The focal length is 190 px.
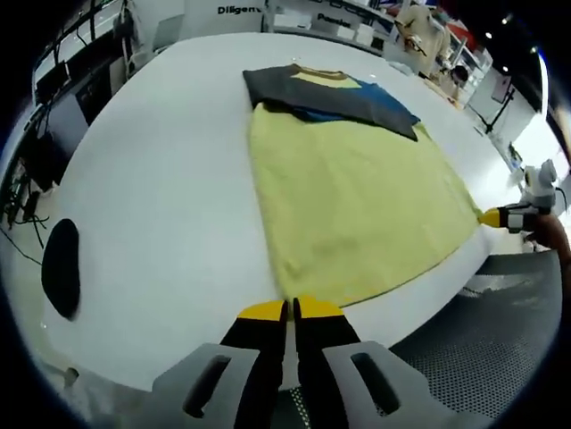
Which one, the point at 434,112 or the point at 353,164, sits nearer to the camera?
the point at 353,164

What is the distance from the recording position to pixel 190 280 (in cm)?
11.8

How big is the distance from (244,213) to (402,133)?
28.6 cm

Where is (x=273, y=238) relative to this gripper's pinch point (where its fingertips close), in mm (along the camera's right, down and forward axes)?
(-10, -32, 20)

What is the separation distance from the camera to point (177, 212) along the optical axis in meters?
0.14

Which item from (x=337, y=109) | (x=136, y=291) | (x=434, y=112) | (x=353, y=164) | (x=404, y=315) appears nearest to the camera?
(x=136, y=291)

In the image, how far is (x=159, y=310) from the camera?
10.2 cm

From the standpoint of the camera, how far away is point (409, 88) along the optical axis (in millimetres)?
504

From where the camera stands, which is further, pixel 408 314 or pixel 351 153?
pixel 351 153

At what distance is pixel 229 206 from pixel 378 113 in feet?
0.96

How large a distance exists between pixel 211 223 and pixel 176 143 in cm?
11.5

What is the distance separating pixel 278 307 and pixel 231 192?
103mm

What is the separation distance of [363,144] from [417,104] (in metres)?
0.43

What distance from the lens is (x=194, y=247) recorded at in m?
0.13

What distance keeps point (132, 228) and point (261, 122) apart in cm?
18.0

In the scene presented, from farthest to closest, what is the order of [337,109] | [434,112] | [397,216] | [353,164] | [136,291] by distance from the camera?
1. [434,112]
2. [337,109]
3. [353,164]
4. [397,216]
5. [136,291]

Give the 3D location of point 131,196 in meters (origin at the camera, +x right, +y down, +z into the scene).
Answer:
(-0.156, -0.018, 0.138)

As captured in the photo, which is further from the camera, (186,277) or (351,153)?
(351,153)

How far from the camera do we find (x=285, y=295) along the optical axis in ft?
0.41

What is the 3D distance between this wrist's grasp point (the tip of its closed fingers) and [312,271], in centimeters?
2.4

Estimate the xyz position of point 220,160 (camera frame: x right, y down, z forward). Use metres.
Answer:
(-0.068, -0.053, 0.172)

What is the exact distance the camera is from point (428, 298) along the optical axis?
0.14 m

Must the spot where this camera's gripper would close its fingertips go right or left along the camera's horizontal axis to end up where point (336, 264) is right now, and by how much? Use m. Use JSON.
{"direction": "right", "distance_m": 0.039}

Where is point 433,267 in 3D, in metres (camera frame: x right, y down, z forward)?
(0.154, 0.057, 0.155)

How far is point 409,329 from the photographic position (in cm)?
12.2

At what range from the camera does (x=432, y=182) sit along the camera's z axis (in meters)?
0.22

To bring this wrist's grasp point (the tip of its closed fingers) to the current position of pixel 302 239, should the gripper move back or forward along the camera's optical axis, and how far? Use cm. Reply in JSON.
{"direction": "forward", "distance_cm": 2.2}
